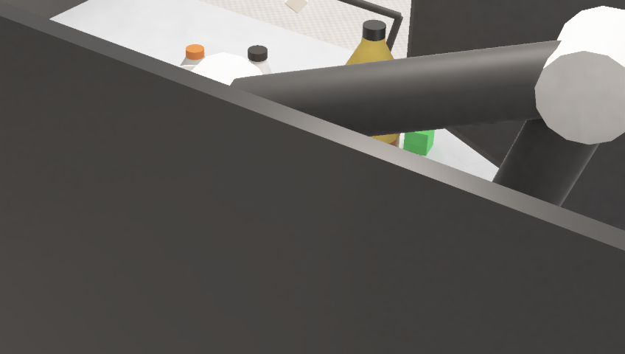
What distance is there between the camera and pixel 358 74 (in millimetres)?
1014

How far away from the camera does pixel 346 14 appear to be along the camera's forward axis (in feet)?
11.766

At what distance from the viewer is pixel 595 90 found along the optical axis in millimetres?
954

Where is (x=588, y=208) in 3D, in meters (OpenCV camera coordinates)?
(0.342, 0.039, 1.367)

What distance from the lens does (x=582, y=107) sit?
3.172 ft

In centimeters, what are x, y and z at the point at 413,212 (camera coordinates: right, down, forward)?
(7.0, 2.4, 75.9)

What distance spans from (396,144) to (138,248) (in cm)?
59.3

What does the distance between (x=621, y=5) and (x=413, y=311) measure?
0.579 m

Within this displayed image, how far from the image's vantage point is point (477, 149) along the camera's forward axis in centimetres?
153.1

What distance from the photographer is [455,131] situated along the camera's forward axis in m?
1.565

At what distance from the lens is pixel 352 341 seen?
856 millimetres

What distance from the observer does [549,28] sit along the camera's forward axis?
133.8cm

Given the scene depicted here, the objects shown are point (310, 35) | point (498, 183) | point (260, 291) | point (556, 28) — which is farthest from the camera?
point (310, 35)

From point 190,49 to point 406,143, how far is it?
0.380 m

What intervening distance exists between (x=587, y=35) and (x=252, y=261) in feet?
1.172

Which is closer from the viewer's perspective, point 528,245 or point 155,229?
point 528,245

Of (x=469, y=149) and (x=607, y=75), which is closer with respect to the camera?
(x=607, y=75)

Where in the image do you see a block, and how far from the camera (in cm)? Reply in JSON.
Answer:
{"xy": [419, 141], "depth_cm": 172.6}
